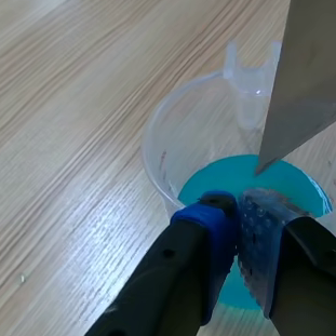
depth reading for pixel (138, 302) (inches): 2.9
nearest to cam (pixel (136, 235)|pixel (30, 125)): pixel (136, 235)
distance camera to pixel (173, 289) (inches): 3.1
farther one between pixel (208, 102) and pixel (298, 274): pixel (208, 102)
